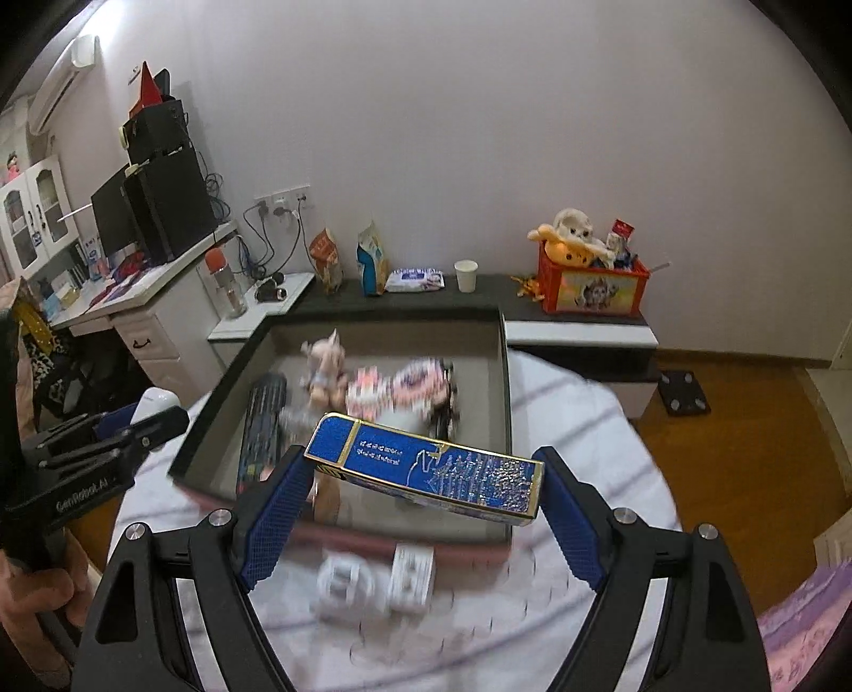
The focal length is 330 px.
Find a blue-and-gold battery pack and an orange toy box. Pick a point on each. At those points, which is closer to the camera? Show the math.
Blue-and-gold battery pack: at (480, 484), depth ~ 9.2 cm
Orange toy box: at (572, 289), depth ~ 86.8 cm
Depths: 9.2 < 86.8
Closer: blue-and-gold battery pack
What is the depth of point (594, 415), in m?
0.280
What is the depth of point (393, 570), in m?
0.168
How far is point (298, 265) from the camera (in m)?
1.206
